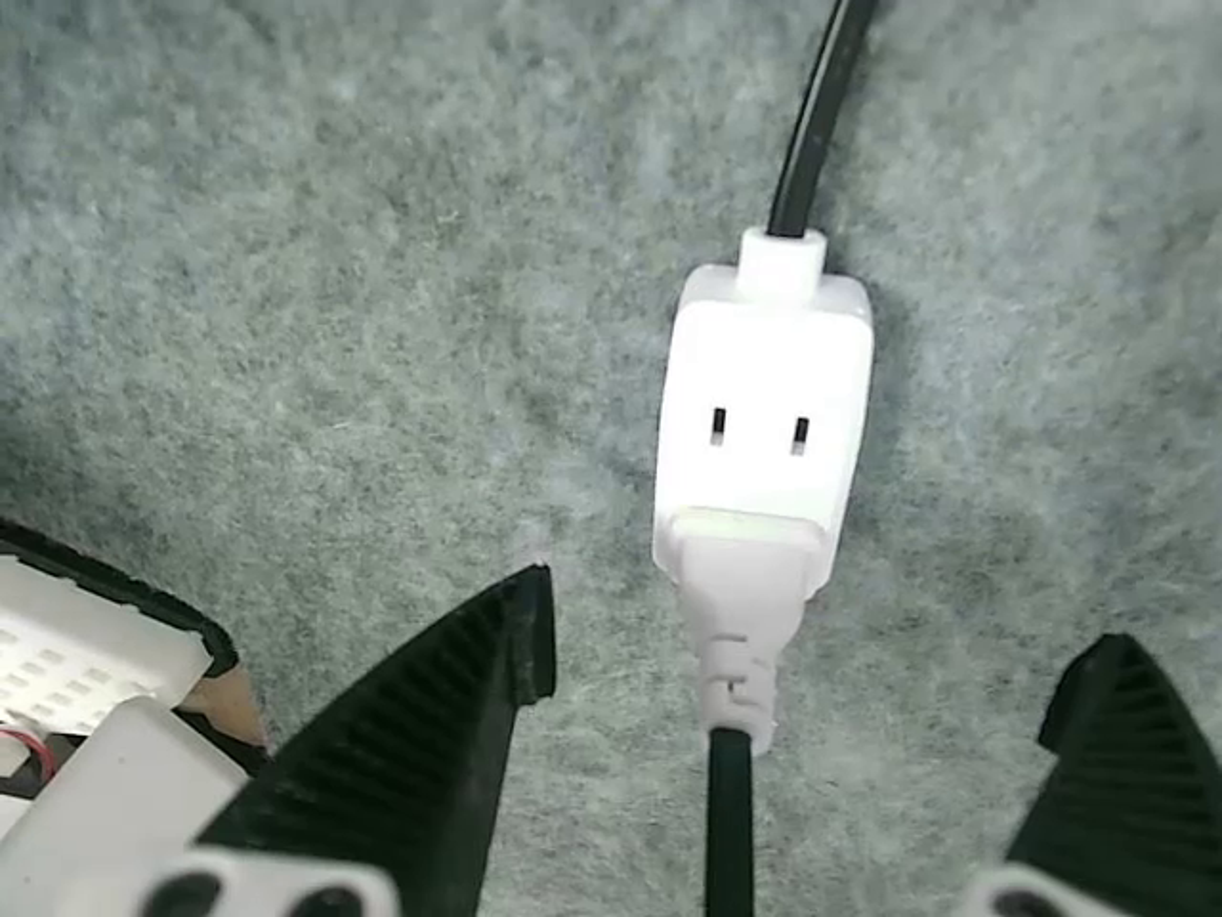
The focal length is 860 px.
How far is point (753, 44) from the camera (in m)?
0.117
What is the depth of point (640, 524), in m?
0.164
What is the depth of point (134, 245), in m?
0.150
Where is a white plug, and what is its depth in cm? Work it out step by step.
Position in the image: (766, 392)
Edge pixels: (718, 726), (787, 238)
Size in the image = √((787 − 718)² + (726 − 238)²) = 493 px
Physical size ≈ 6.7 cm
Depth = focal length × physical size ÷ size in the image = 860 × 6.7 ÷ 493 = 11.7 cm
